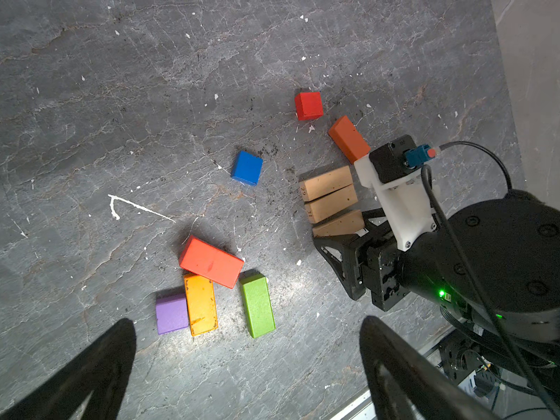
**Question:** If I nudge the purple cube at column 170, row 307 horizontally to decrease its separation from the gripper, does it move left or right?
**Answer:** Right

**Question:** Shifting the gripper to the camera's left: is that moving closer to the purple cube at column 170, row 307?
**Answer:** Yes

